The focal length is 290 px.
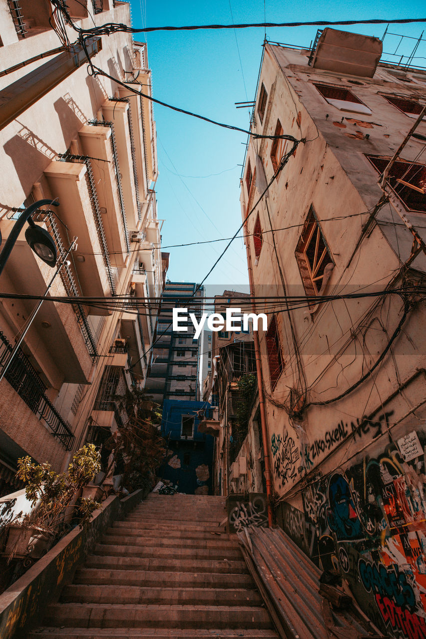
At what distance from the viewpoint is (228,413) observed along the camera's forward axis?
1773 cm

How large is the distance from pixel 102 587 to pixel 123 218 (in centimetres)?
1270

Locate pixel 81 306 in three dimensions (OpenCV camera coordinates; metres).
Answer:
(-4.71, -0.45, 10.31)

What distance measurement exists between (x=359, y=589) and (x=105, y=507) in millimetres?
5712

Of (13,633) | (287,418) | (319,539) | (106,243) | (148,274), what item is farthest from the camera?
(148,274)

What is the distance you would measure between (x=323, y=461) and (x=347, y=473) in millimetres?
821

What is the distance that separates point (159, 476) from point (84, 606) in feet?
80.7

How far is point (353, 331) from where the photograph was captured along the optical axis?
470 centimetres

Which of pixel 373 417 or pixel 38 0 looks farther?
pixel 38 0

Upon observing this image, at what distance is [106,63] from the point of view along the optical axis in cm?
1254

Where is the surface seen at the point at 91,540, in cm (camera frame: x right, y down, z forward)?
(-247, 449, 585)

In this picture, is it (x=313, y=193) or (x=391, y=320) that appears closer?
(x=391, y=320)

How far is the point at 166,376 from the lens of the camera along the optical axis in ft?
170

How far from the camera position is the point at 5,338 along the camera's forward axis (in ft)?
23.1

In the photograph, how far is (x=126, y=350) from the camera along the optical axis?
18.0 metres

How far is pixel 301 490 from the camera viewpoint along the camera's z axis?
6.04 meters

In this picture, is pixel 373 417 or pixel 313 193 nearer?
pixel 373 417

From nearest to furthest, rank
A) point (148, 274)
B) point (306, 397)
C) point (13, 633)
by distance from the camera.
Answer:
1. point (13, 633)
2. point (306, 397)
3. point (148, 274)

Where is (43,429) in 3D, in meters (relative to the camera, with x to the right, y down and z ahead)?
(-4.77, 3.08, 8.12)

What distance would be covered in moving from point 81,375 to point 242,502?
6715 mm

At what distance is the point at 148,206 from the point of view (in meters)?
23.1

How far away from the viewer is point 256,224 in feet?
44.9

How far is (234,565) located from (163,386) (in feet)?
147
